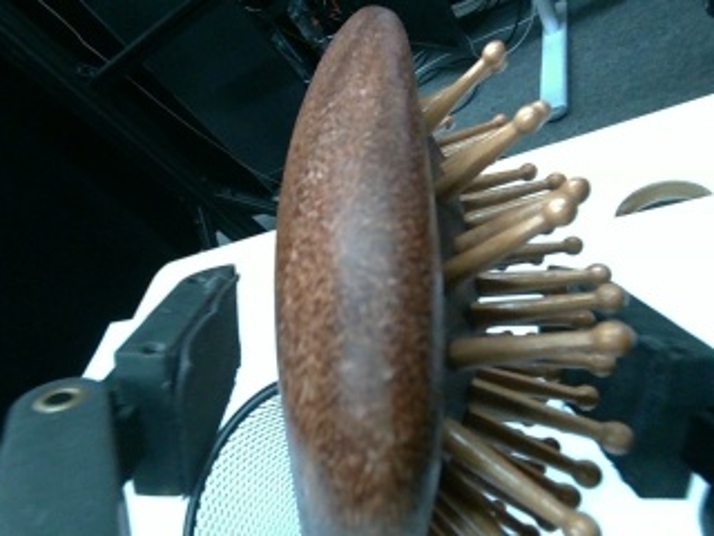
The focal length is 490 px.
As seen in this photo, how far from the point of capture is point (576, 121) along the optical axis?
1214 mm

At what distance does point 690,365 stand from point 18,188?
1.422m

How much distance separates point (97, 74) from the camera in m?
1.188

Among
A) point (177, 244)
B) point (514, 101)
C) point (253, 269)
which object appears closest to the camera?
point (253, 269)

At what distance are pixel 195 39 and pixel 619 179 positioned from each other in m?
1.335

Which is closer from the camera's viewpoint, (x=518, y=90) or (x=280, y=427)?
(x=280, y=427)

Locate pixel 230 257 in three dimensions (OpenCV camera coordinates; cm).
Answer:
(-13.7, -1.1, 52.3)

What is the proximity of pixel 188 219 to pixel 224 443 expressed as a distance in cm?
151.2

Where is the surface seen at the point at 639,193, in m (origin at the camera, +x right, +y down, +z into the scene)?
(0.165, -0.044, 0.286)

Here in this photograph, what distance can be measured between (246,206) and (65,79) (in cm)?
60.6

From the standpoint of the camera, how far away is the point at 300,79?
1.458 m

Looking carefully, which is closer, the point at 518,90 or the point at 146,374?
the point at 146,374

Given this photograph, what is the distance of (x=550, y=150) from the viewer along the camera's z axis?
344 millimetres

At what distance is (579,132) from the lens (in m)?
1.186

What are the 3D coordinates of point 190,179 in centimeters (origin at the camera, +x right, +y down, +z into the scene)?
(-49.6, -26.3, 143.4)

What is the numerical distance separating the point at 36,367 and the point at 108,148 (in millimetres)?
620

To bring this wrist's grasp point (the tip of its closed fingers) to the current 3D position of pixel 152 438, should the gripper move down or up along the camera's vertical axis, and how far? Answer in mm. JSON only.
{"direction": "down", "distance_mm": 19}

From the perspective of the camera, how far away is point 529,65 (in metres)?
1.426

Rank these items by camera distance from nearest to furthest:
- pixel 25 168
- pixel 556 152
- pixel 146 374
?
pixel 146 374 → pixel 556 152 → pixel 25 168

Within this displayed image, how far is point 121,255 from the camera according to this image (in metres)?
1.393

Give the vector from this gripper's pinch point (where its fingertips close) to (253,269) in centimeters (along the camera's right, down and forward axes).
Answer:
(-11.0, -0.5, 36.8)

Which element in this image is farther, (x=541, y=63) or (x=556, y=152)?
(x=541, y=63)

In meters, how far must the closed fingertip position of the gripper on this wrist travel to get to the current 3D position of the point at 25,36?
1.362

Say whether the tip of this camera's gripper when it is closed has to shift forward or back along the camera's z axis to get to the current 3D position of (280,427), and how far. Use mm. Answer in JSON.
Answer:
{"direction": "forward", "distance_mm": 88}

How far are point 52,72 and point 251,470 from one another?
128.4 cm

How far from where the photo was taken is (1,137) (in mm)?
1144

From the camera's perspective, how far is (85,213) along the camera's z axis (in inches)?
51.60
